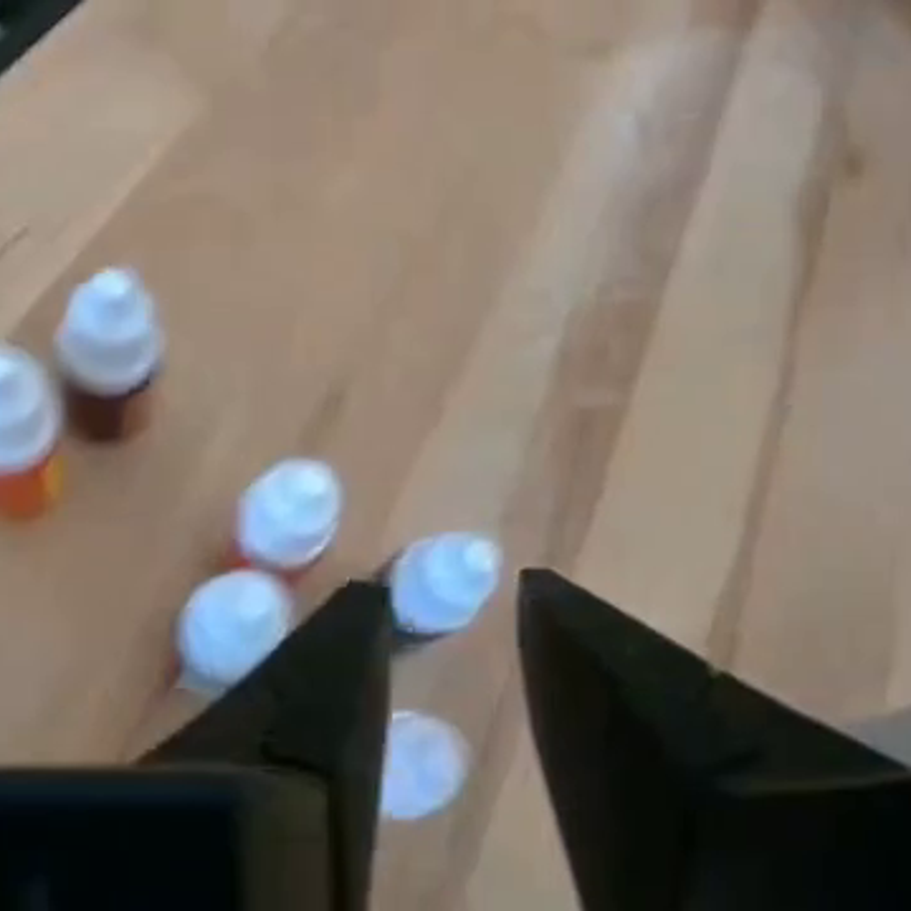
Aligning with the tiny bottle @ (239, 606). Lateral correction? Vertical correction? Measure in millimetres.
Move 32mm left and 10mm down.
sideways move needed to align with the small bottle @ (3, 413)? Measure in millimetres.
71mm left.
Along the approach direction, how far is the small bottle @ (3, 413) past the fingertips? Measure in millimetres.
About 30mm along the axis.
